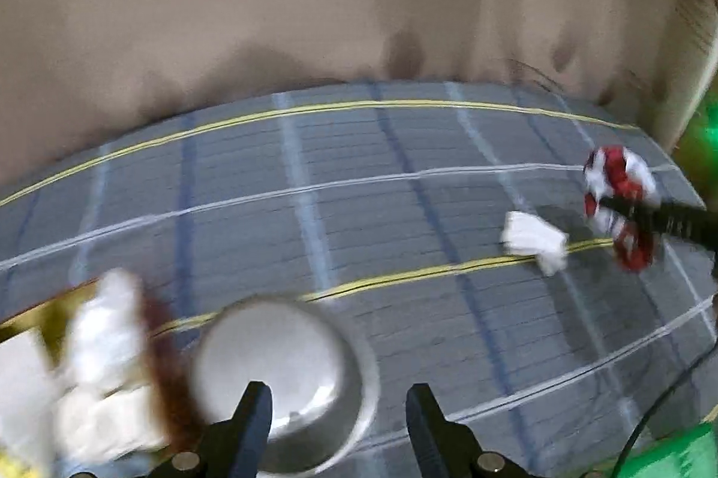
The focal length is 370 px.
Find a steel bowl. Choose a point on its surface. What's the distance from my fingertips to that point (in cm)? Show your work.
Where the fingertips would meet: at (336, 386), depth: about 13.1 cm
Steel bowl: at (318, 369), depth: about 19.6 cm
Forward = object depth - fingertip depth = 19.6 - 13.1 = 6.5 cm
Right of the fingertips: about -1.0 cm
Down from the fingertips: about 0.8 cm
Straight-line distance = sqrt(forward^2 + right^2 + down^2) = sqrt(6.5^2 + (-1.0)^2 + 0.8^2) = 6.6 cm
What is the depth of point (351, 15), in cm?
30.7
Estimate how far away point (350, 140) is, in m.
0.348
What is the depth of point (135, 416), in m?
0.165
